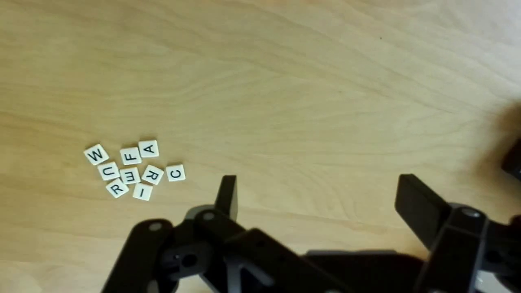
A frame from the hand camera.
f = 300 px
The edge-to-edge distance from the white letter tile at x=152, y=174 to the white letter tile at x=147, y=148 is 10 millimeters.
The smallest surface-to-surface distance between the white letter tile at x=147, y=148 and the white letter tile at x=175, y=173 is 16 millimeters.
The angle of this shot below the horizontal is 68 degrees.
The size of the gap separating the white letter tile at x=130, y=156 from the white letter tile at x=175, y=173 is 28 millimeters.
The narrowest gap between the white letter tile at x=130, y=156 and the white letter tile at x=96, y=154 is 14 millimeters.
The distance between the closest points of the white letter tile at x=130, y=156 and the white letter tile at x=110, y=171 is 9 millimeters.
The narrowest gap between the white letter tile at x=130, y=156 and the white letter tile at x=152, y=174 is 9 millimeters.
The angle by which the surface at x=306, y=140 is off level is 0 degrees.
